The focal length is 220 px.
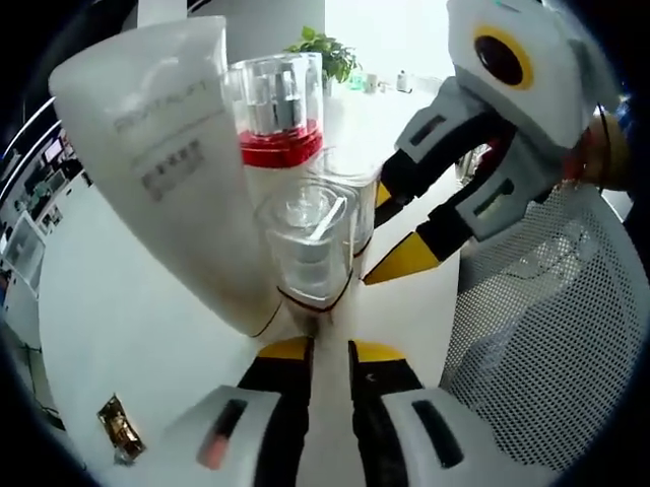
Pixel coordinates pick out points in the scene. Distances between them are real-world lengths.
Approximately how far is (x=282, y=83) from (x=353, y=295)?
0.515 feet

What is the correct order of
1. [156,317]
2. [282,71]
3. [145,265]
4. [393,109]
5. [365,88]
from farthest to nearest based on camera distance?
[365,88], [393,109], [145,265], [156,317], [282,71]

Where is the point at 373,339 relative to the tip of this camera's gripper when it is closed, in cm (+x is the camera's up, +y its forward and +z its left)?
(-2.3, 2.5, -3.6)

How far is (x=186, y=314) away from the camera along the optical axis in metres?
0.156

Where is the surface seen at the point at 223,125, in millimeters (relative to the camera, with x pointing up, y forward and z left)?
(40, 58, 35)

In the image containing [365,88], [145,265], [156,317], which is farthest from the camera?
[365,88]

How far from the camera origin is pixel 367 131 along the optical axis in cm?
44.8

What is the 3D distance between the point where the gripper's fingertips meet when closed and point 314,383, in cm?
4.8

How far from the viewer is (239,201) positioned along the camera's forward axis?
2.96 inches

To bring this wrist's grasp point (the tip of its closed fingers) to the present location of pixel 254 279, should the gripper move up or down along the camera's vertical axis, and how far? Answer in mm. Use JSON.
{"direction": "up", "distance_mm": 33}

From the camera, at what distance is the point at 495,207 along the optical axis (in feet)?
0.251

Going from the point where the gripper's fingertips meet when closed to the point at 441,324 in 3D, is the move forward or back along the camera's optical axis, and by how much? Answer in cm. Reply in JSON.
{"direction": "forward", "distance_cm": 2.9}

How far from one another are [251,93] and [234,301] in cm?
9.2

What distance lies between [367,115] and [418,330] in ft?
2.012

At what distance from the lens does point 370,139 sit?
41.5 cm

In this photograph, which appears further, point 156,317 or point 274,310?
point 156,317

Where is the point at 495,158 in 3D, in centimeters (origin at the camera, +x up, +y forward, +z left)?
(4.3, 7.7, -8.4)

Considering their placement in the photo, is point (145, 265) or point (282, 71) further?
point (145, 265)

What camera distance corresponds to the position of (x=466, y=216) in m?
0.085

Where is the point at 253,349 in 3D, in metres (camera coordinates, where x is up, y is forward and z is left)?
(-0.081, 0.142, 0.058)

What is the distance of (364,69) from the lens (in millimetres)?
875

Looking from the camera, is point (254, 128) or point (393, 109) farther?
point (393, 109)

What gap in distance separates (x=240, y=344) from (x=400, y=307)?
133 mm

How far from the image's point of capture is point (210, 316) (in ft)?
0.517

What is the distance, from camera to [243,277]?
0.293 feet

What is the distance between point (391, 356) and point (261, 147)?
10.7cm
